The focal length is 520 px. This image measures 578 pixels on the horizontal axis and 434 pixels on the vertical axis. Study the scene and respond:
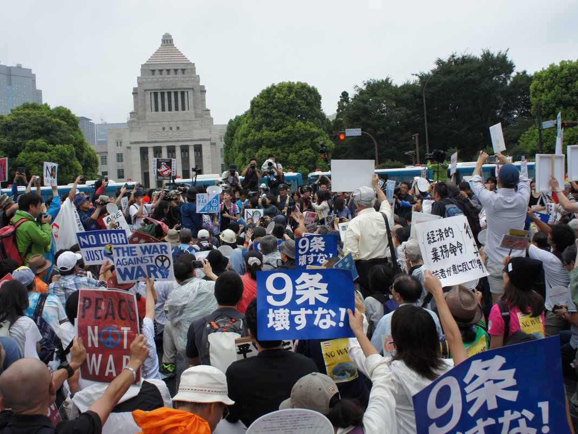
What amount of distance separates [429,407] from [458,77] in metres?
49.3

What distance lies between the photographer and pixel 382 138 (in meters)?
48.2

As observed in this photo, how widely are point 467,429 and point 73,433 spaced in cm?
179

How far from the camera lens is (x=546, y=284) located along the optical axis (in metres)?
5.41

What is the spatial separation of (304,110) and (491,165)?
29.4 metres

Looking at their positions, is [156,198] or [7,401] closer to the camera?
[7,401]

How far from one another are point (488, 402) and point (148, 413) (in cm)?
154

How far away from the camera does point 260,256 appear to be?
6061 mm

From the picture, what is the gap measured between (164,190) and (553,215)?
29.5 ft

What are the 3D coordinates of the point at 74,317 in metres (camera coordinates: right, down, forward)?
(-1.66, 0.78, 3.98)

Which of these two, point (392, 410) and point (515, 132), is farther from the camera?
point (515, 132)

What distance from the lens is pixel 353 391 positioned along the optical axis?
139 inches

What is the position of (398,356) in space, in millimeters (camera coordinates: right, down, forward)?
(593, 751, 2796)

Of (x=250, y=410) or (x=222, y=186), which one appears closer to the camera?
(x=250, y=410)

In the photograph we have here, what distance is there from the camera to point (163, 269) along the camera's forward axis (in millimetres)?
4435

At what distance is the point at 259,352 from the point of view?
10.7ft

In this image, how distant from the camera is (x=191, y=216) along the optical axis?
10.6 metres

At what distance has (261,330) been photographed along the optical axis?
3142 mm

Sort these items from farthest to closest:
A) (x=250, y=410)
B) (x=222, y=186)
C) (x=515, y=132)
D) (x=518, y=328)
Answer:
(x=515, y=132) > (x=222, y=186) > (x=518, y=328) > (x=250, y=410)

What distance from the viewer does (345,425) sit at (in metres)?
2.44

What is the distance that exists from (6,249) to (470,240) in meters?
5.67

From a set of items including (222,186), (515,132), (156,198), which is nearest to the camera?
(156,198)

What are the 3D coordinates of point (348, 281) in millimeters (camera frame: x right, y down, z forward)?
(374, 405, 3266)
